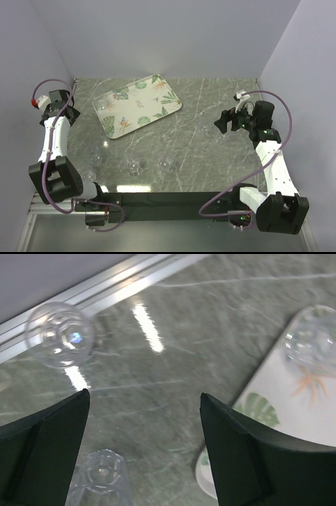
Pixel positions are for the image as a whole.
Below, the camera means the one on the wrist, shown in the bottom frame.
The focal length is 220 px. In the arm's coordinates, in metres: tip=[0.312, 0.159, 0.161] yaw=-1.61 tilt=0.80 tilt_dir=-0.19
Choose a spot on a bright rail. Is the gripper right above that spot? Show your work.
Bright rail: pixel (119, 281)
Going straight down, the gripper lands at: (132, 373)
Offset right in the image ≈ -0.017 m
Offset up in the image ≈ 0.122 m
Image right, in the arm's axes = (cos(yaw), sin(yaw)) = (cos(-1.61), sin(-1.61)) = (-0.039, -0.999)
Image up, in the arm's axes = (-sin(yaw), cos(yaw)) = (0.999, -0.039)
Move = offset right * image right + offset up * image up = -0.017 * (-0.039, -0.999) + 0.122 * (0.999, -0.039) = (0.123, 0.012) m
New position = tip + move = (0.312, 0.159) + (0.123, 0.012) = (0.435, 0.171) m
Distance to move = sqrt(0.123^2 + 0.012^2) = 0.124 m
Lined up (within 0.02 m)? 0.124 >= 0.02, so no
